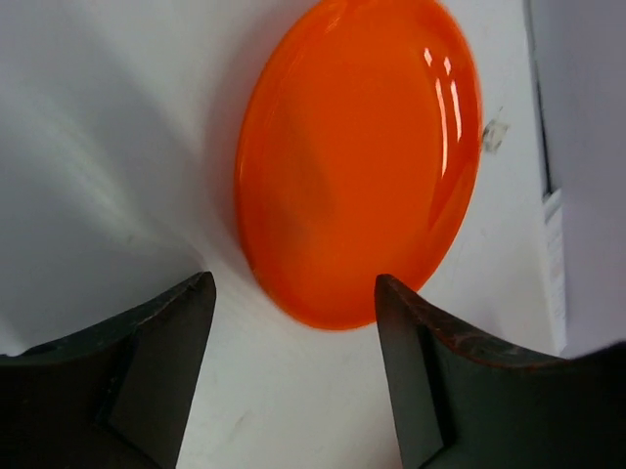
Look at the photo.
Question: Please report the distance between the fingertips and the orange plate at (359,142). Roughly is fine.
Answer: 70 millimeters

